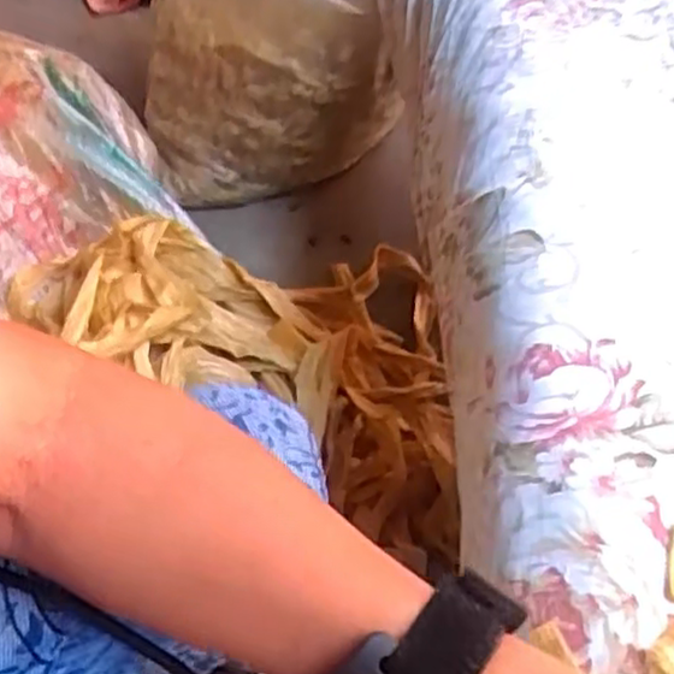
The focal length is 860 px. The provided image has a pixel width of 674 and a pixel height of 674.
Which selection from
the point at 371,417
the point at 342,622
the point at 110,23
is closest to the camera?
the point at 342,622

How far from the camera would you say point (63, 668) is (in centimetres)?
30.2

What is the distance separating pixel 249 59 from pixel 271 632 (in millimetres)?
804

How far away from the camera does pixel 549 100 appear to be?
63.5 cm

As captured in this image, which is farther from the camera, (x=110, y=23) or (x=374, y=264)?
(x=110, y=23)

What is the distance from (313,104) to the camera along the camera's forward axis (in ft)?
3.19

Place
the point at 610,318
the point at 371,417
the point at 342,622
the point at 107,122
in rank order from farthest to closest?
the point at 107,122 → the point at 371,417 → the point at 610,318 → the point at 342,622

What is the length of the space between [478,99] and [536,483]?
35.6cm

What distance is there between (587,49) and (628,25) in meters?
0.06

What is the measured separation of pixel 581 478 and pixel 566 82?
0.35 meters

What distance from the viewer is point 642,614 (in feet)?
1.22

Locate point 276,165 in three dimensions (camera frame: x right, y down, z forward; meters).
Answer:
(-0.073, -0.204, 1.008)

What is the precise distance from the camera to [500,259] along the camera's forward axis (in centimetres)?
54.3

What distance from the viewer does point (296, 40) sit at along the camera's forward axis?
943 millimetres

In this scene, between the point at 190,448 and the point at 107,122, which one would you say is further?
the point at 107,122

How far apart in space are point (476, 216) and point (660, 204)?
0.11m

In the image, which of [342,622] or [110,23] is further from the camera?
[110,23]

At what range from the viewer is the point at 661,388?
0.45 m

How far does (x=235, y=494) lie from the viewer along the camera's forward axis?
26.6 cm

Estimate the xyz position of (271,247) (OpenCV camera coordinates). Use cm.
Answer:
(-8.3, -11.2, 106.2)

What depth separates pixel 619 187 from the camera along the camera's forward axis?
0.57 m

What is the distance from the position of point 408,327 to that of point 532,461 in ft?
1.79

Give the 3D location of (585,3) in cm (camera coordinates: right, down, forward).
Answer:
(20.9, -28.4, 73.8)
